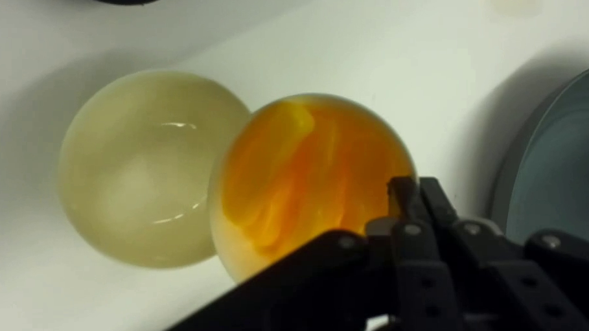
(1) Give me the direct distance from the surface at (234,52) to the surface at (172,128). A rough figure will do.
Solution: Looks like 5 cm.
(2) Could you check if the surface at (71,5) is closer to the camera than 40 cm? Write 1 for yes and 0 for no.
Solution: 1
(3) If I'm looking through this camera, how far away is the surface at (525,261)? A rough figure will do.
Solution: The camera is 10 cm from the surface at (525,261).
